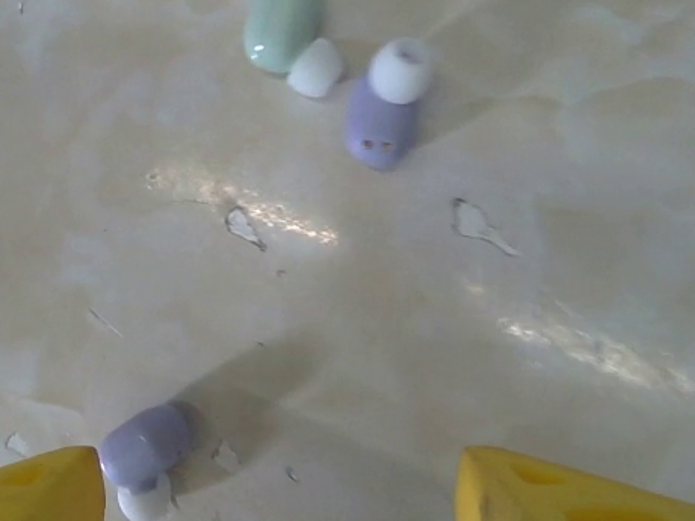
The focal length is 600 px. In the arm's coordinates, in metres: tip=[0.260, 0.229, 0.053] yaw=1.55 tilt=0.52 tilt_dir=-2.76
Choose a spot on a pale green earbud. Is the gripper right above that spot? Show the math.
Pale green earbud: pixel (283, 20)
Where the gripper would land: (319, 411)
Error right in the image ≈ -0.004 m
Error up in the image ≈ 0.084 m
Image right, in the arm's axes = (cos(yaw), sin(yaw)) = (cos(1.55), sin(1.55)) = (0.021, 1.000)
Image up, in the arm's axes = (-sin(yaw), cos(yaw)) = (-1.000, 0.021)
Move = error right × image right + error up × image up = -0.004 × (0.021, 1.000) + 0.084 × (-1.000, 0.021) = (-0.084, -0.002) m
Goal = tip + move = (0.260, 0.229) + (-0.084, -0.002) = (0.176, 0.227) m
Distance to move = √((-0.084)² + (-0.002)²) = 0.084 m
Lined up (within 0.02 m)? 0.084 ≥ 0.02, so no
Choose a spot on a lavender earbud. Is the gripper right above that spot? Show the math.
Lavender earbud: pixel (147, 447)
Where the gripper would land: (319, 411)
Error right in the image ≈ -0.036 m
Error up in the image ≈ -0.007 m
Image right, in the arm's axes = (cos(yaw), sin(yaw)) = (cos(1.55), sin(1.55)) = (0.021, 1.000)
Image up, in the arm's axes = (-sin(yaw), cos(yaw)) = (-1.000, 0.021)
Move = error right × image right + error up × image up = -0.036 × (0.021, 1.000) + (-0.007) × (-1.000, 0.021) = (0.006, -0.036) m
Goal = tip + move = (0.260, 0.229) + (0.006, -0.036) = (0.266, 0.193) m
Distance to move = √(0.006² + (-0.036)²) = 0.036 m
Lined up (within 0.02 m)? 0.036 ≥ 0.02, so no
